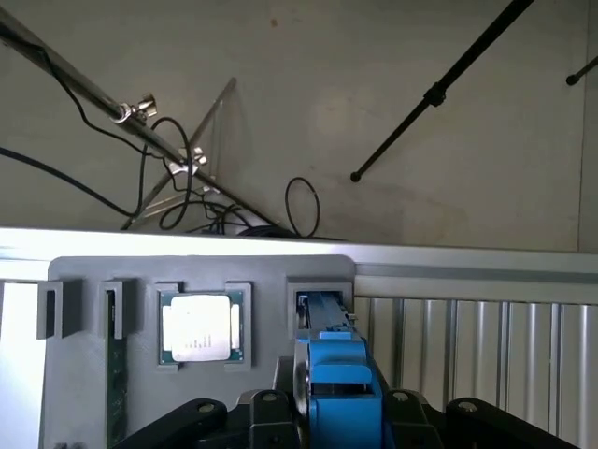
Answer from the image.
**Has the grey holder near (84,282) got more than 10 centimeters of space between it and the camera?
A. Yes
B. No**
A

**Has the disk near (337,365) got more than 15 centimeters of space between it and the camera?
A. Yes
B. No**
B

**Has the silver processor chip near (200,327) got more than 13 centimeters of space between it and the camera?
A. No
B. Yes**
B

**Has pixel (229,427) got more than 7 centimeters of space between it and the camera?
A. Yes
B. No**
A

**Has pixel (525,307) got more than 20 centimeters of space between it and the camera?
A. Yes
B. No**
A

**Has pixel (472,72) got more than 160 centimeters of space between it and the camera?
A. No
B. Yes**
A

